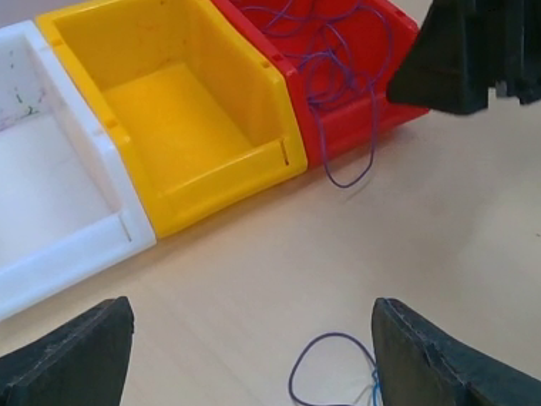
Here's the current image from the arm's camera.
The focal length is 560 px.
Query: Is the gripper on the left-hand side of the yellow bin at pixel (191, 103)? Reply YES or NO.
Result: NO.
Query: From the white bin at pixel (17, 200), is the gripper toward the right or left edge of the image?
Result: Right.
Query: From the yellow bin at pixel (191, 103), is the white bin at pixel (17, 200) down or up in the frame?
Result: Down.
